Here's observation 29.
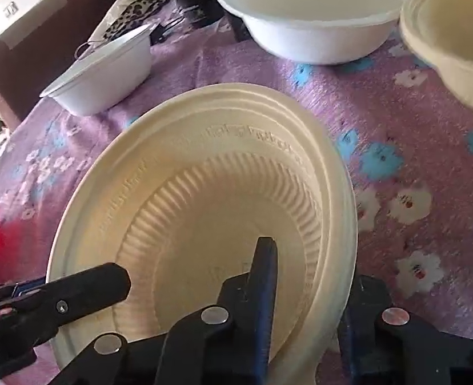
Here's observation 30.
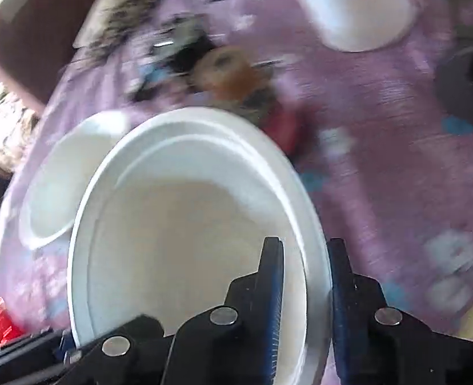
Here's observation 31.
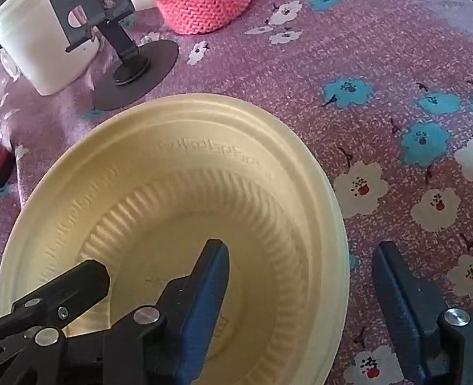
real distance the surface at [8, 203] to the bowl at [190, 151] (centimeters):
19
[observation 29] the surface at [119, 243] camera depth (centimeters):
18
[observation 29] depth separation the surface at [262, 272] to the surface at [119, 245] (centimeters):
8
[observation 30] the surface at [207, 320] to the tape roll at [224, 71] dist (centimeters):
14
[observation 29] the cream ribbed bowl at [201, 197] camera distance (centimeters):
17
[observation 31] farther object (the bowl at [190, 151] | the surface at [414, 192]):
bowl at [190, 151]
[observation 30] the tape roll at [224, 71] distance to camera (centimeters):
19
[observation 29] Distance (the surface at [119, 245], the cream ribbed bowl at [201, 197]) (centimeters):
5
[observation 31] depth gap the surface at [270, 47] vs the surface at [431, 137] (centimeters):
8
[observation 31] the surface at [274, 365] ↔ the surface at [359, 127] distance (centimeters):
11
